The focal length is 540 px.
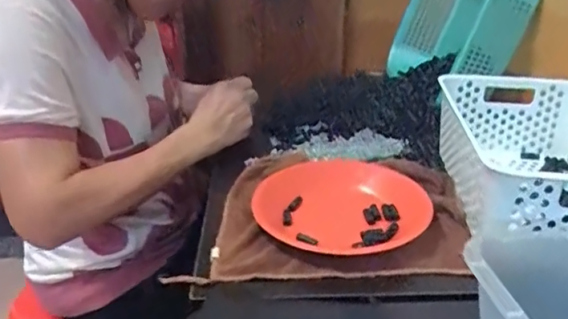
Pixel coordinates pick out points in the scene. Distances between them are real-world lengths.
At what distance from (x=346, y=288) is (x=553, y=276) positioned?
0.635 ft

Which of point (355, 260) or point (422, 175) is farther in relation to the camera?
point (422, 175)

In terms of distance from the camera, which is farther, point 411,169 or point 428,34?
point 428,34

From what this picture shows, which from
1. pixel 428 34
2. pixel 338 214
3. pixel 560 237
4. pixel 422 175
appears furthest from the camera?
pixel 428 34

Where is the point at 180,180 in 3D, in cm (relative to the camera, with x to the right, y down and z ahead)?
(-17.0, 3.5, 88.3)

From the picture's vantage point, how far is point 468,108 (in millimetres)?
773

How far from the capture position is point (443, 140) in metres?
0.755

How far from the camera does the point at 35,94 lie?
583 mm

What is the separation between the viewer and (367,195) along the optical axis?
0.638 metres

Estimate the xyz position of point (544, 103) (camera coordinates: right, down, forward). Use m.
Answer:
(0.369, -0.079, 0.763)

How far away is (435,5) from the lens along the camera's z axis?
1194 millimetres

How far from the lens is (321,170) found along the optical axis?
694mm

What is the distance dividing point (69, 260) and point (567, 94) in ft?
2.507

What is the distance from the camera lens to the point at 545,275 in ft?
1.666

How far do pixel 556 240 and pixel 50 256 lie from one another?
69.8 centimetres

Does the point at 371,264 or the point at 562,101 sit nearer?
the point at 371,264

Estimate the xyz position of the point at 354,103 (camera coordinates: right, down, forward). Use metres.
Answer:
(0.126, -0.100, 0.965)

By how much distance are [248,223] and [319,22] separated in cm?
86.4

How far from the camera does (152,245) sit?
875 mm

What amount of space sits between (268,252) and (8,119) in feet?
1.101

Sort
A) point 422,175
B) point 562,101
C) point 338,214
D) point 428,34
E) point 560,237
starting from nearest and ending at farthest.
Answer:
1. point 560,237
2. point 338,214
3. point 422,175
4. point 562,101
5. point 428,34

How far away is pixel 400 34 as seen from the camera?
1.228 m

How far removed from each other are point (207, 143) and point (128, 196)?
135 millimetres
